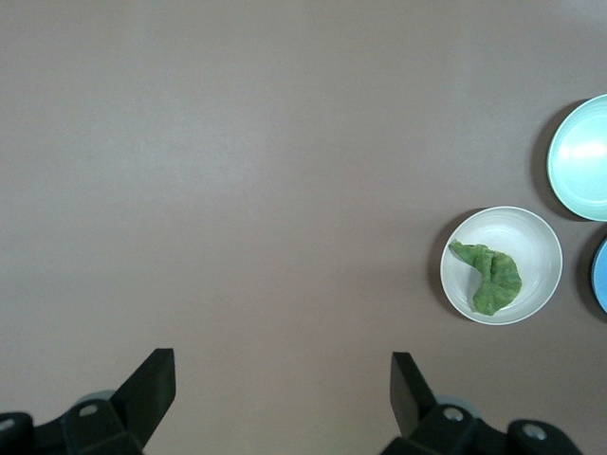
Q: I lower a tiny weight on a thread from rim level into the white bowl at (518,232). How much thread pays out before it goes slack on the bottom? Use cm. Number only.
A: 1.7
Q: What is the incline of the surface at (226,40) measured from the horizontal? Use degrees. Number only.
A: 0
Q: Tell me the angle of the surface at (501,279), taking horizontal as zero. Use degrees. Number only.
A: 12
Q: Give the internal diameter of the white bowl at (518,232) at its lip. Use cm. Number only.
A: 18.4
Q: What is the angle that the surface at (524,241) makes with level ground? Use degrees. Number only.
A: 11
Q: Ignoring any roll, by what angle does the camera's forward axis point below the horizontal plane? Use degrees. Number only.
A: 83
